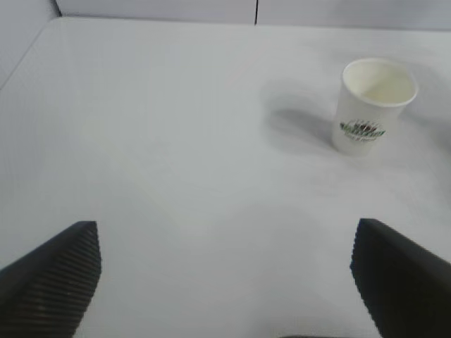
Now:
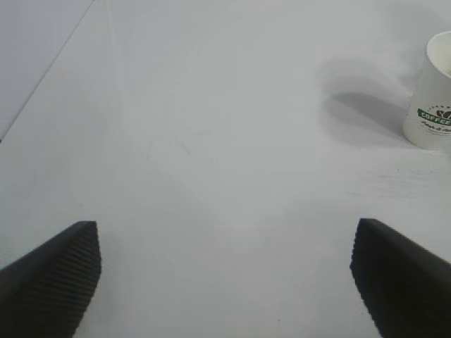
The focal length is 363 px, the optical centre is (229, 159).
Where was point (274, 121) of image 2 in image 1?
[222, 134]
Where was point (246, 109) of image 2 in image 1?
[196, 124]
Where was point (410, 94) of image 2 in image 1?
[338, 110]
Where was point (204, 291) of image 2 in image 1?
[160, 288]
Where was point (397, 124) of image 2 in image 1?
[327, 135]
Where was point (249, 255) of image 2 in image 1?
[200, 254]
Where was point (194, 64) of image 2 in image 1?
[147, 82]
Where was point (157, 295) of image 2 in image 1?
[116, 294]
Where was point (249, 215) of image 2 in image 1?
[200, 219]
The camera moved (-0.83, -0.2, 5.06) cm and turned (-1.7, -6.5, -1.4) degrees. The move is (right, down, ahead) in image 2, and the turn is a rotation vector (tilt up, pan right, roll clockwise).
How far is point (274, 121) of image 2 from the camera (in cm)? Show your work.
In image 1: (222, 134)
Lens distortion: small
Corrected for the turn = (222, 134) rotated by (1.7, 6.5, 1.4) degrees = (264, 123)
Shift in x = 264 − 274 = -10 px
Pixels from centre = 264 − 229 = 35 px
Depth = (focal length × move right − pixels from centre × move ahead) / shift = (363 × (-0.83) − 35 × 5.06) / (-10) = (-301.29 − 177.1) / (-10) = -478.39 / (-10) = 47.8 cm
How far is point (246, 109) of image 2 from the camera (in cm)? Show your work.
In image 1: (196, 124)
Lens distortion: small
Corrected for the turn = (196, 124) rotated by (1.7, 6.5, 1.4) degrees = (238, 113)
Shift in x = 238 − 246 = -8 px, too small to triangulate
Depth ≈ 48.9 cm
